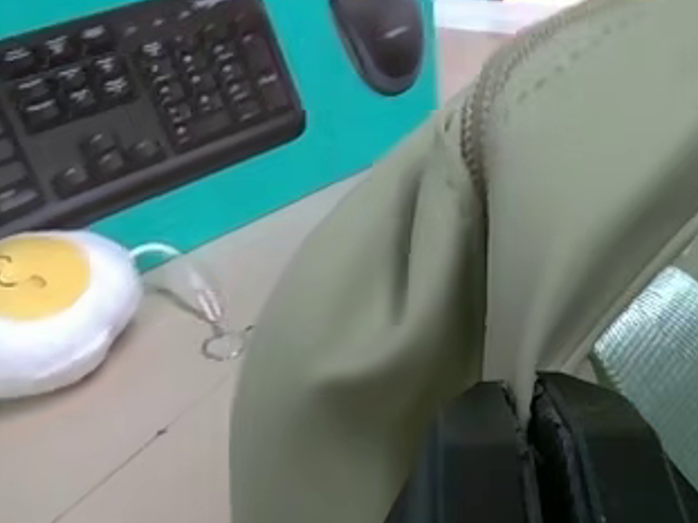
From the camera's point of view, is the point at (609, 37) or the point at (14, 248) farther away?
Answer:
the point at (14, 248)
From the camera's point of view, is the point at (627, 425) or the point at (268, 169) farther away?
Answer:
the point at (268, 169)
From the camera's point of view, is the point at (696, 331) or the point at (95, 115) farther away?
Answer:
the point at (95, 115)
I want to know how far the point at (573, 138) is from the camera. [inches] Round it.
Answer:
around 4 in
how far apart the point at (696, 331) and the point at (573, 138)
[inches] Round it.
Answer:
around 1 in
